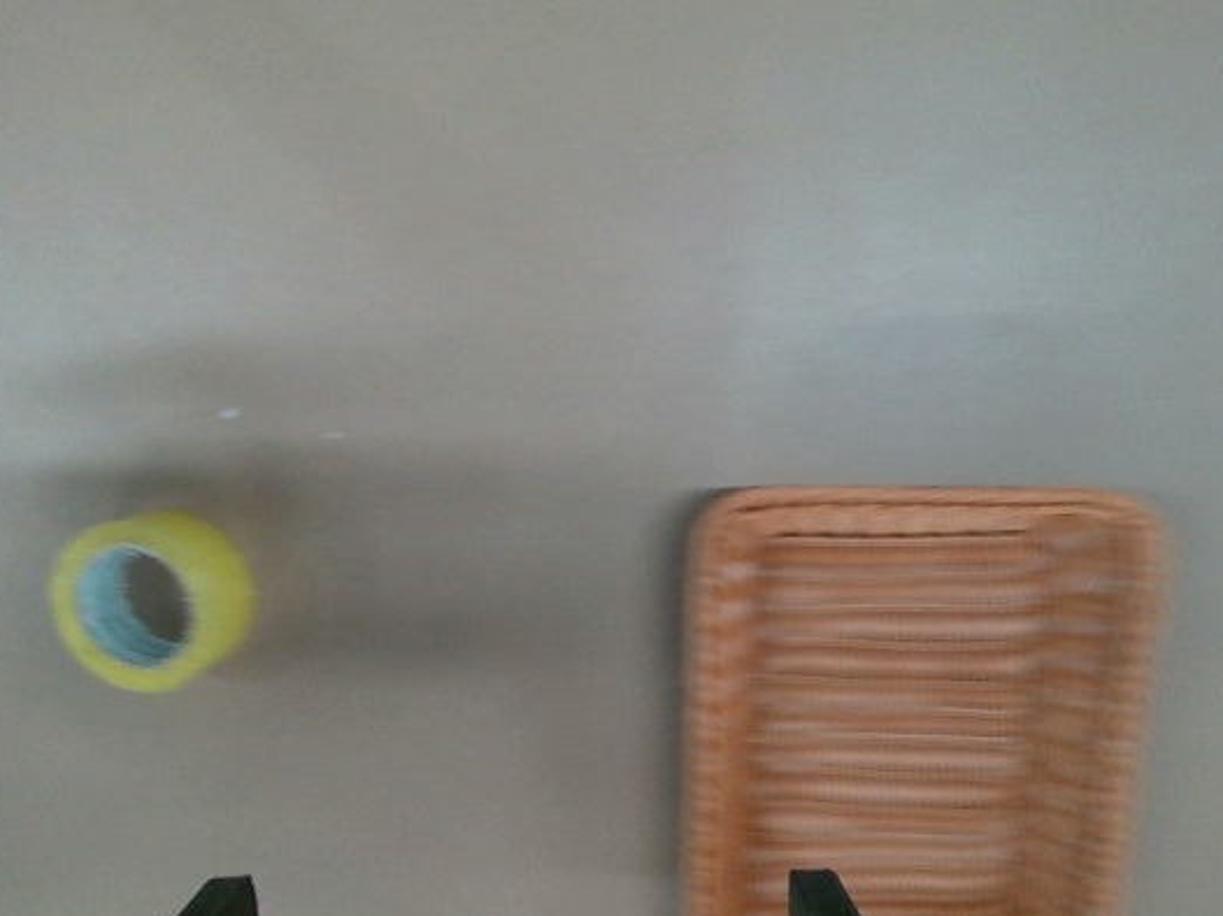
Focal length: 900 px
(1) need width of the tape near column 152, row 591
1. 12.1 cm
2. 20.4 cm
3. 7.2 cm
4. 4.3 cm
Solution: 1. 12.1 cm
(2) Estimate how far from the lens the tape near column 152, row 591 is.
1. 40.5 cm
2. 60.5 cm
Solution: 2. 60.5 cm
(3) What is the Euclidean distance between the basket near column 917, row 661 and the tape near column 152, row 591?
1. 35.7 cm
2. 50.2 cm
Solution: 2. 50.2 cm
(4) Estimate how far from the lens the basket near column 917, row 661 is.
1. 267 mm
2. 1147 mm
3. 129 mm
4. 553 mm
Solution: 4. 553 mm
